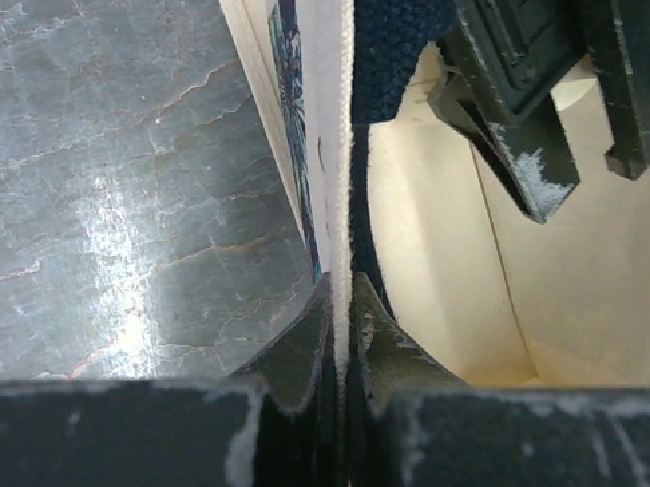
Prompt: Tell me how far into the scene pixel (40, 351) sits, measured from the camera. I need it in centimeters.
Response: 29.3 cm

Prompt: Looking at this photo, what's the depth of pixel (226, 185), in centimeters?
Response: 30.2 cm

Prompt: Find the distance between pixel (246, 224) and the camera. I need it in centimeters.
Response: 30.8 cm

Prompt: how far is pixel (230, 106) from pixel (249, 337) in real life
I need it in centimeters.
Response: 13.7 cm

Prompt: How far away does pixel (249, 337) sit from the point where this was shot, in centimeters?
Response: 32.0 cm

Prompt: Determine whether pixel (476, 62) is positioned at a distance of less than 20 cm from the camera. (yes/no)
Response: yes

